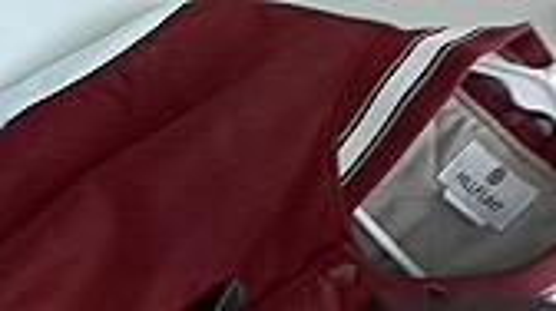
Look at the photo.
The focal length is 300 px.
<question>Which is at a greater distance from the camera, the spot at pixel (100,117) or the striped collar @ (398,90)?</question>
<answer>The spot at pixel (100,117) lies farther out.</answer>
